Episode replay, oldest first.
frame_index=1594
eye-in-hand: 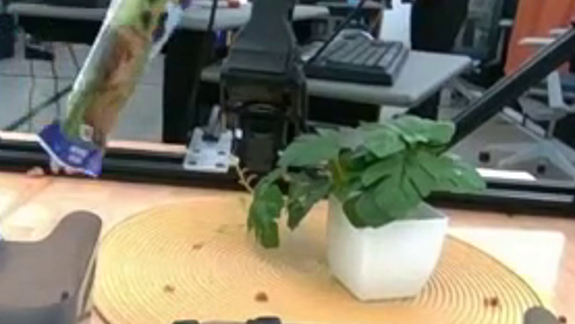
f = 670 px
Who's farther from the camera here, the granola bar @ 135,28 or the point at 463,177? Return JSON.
{"estimate": "point at 463,177"}
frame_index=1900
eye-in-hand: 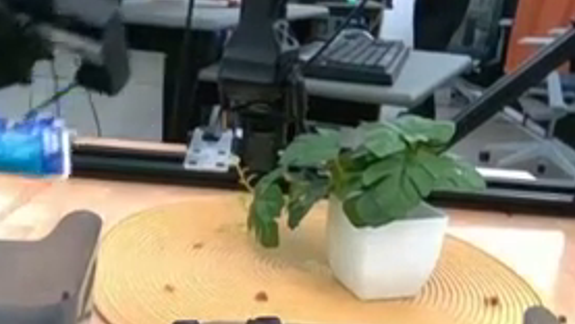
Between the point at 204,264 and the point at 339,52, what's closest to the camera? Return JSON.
{"estimate": "point at 204,264"}
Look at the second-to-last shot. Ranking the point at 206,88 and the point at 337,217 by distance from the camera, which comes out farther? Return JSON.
{"estimate": "point at 206,88"}
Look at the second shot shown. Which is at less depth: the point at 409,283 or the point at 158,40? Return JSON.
{"estimate": "point at 409,283"}
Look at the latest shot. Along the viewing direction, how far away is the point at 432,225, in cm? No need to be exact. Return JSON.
{"estimate_cm": 51}
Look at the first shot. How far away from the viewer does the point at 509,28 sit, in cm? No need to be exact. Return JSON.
{"estimate_cm": 477}
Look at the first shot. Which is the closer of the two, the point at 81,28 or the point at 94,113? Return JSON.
{"estimate": "point at 94,113"}
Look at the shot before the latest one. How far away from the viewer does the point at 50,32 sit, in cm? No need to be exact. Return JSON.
{"estimate_cm": 131}
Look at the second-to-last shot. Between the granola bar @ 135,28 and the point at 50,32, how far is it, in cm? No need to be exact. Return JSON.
{"estimate_cm": 109}
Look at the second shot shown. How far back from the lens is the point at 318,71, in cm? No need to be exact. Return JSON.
{"estimate_cm": 117}
